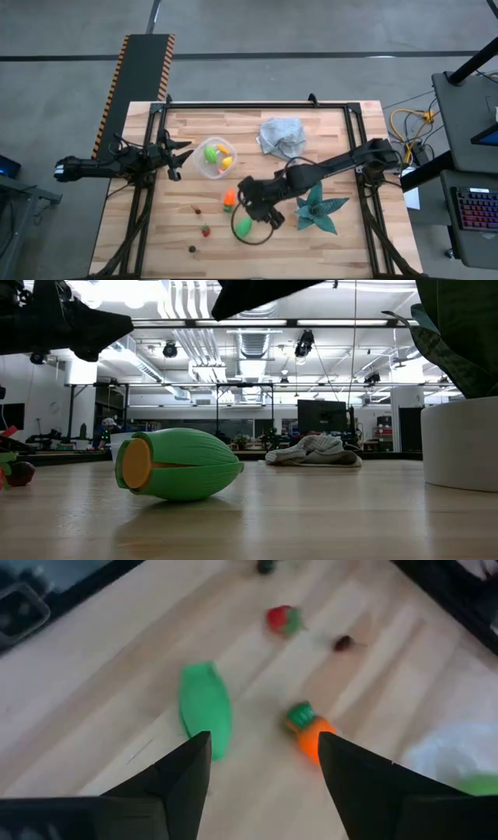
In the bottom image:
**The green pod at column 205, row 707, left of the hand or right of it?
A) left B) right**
A

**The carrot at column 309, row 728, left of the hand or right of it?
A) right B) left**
A

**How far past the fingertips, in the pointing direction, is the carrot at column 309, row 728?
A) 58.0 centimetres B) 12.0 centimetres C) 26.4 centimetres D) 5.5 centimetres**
B

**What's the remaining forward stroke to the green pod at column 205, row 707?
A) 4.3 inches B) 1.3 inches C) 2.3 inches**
A

